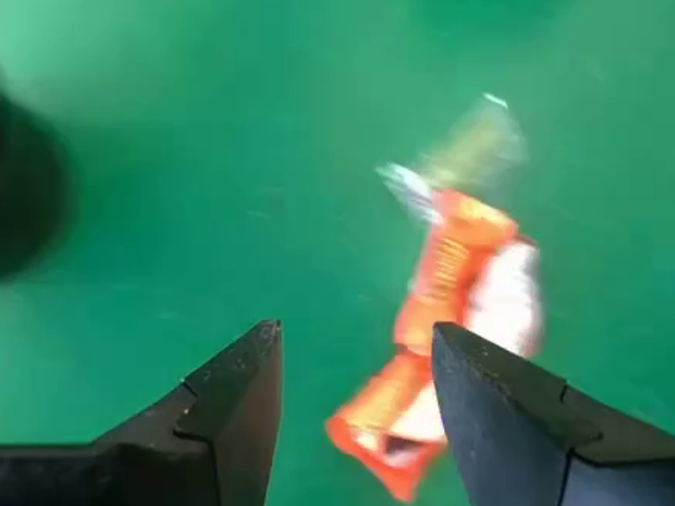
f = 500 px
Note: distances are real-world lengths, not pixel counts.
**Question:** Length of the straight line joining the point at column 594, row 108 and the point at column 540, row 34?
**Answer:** approximately 5.1 centimeters

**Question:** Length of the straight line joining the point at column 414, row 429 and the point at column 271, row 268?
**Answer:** approximately 11.2 centimeters

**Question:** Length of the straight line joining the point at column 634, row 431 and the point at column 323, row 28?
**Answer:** approximately 26.8 centimeters

